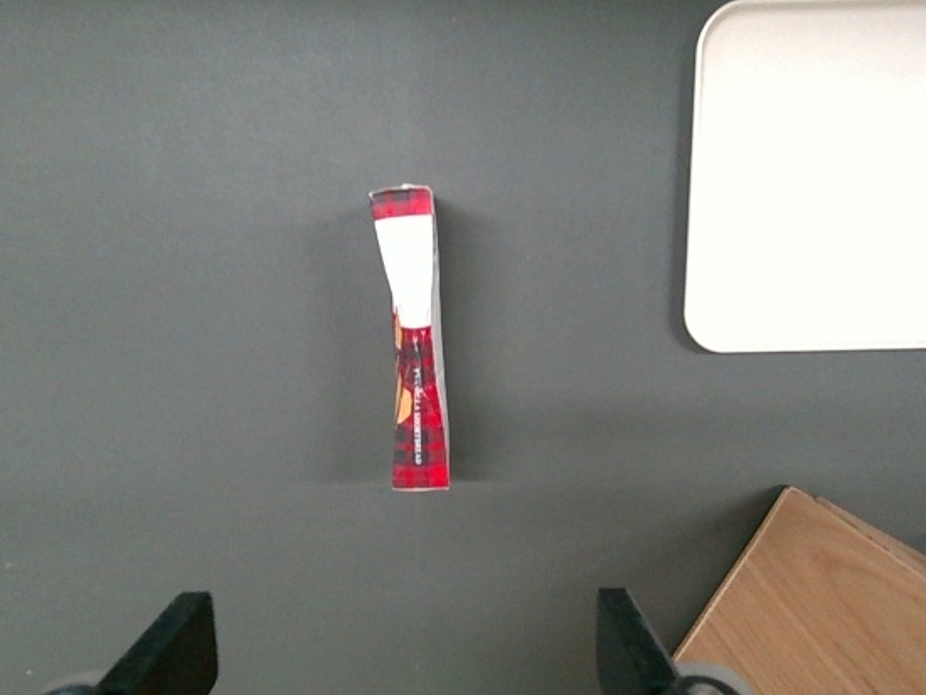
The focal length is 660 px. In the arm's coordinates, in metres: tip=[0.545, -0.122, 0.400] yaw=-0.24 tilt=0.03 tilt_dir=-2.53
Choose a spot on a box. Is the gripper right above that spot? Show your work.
Box: at (416, 340)
Going straight down, the gripper lands at: (437, 383)
Error right in the picture ≈ -0.013 m
Error up in the picture ≈ 0.030 m
Picture right, in the arm's axes = (cos(yaw), sin(yaw)) = (cos(-0.24), sin(-0.24)) = (0.971, -0.238)
Picture up, in the arm's axes = (-sin(yaw), cos(yaw)) = (0.238, 0.971)
Move = error right × picture right + error up × picture up = -0.013 × (0.971, -0.238) + 0.030 × (0.238, 0.971) = (-0.005, 0.032) m
New position = tip + move = (0.545, -0.122) + (-0.005, 0.032) = (0.540, -0.090) m
Distance to move = √((-0.005)² + 0.032²) = 0.032 m
Lined up (within 0.02 m)? 0.032 ≥ 0.02, so no
